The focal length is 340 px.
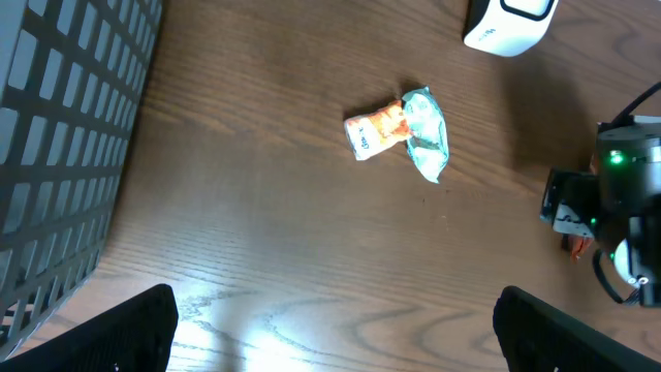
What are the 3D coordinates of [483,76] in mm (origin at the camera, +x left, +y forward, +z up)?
(-212, 469, 154)

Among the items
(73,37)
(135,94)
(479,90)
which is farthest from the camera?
(479,90)

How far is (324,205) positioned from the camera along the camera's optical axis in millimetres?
425

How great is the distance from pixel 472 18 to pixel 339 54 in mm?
187

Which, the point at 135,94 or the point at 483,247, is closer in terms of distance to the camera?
the point at 135,94

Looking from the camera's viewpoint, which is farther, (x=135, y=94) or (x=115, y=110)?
(x=135, y=94)

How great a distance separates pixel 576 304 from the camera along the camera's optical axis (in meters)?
0.51

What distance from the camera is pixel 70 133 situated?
0.21m

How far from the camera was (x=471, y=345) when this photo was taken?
474 millimetres

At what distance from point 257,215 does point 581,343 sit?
37.0 centimetres

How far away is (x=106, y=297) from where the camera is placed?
373 mm

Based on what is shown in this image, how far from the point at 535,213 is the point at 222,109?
0.46 metres

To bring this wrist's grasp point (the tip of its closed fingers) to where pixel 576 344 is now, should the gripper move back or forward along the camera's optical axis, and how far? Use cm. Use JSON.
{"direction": "back", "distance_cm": 3.0}

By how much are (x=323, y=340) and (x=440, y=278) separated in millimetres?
178

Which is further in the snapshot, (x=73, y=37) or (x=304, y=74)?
(x=304, y=74)

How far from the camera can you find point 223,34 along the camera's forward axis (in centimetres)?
39.4

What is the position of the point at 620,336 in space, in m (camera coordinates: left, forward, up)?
(-0.460, 0.532, -0.240)

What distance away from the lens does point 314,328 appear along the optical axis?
0.42 meters

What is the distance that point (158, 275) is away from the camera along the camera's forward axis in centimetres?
38.4

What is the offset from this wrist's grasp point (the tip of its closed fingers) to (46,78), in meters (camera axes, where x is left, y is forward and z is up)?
(0.147, 0.077, 0.090)

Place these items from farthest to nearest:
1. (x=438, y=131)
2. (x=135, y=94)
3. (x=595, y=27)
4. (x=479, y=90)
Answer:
(x=595, y=27), (x=479, y=90), (x=438, y=131), (x=135, y=94)

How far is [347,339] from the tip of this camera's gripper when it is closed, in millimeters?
377

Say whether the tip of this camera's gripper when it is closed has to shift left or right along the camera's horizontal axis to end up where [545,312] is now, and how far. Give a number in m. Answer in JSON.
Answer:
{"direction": "right", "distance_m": 0.049}

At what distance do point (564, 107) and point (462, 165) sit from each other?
19.4 cm

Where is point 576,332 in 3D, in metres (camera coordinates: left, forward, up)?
(-0.049, 0.067, -0.029)

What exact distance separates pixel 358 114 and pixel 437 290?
262 millimetres

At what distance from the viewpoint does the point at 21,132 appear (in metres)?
0.16
